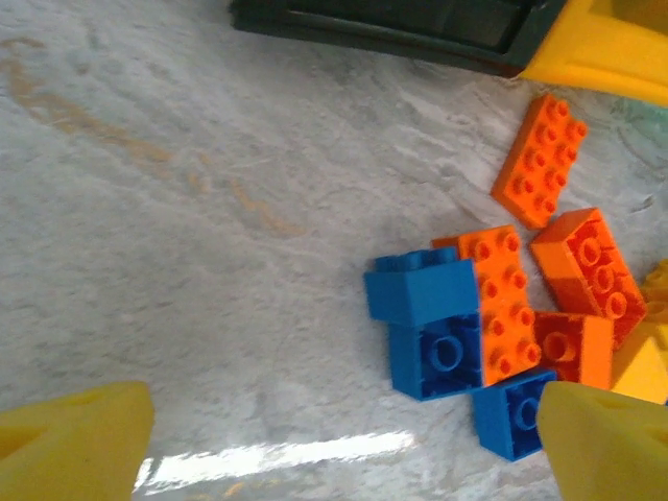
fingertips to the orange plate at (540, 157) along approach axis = 13.0 centimeters
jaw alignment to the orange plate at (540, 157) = 9.4 centimeters to the right, 2.8 centimeters up
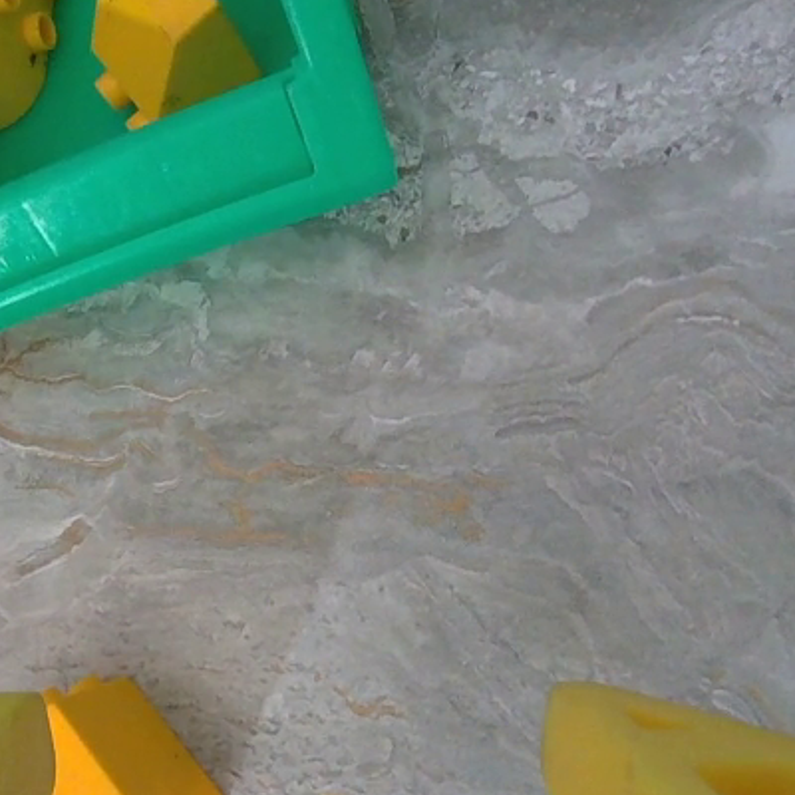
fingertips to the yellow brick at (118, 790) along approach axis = 4.1 centimeters
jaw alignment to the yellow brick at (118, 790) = 3.5 centimeters to the left, 6.0 centimeters down
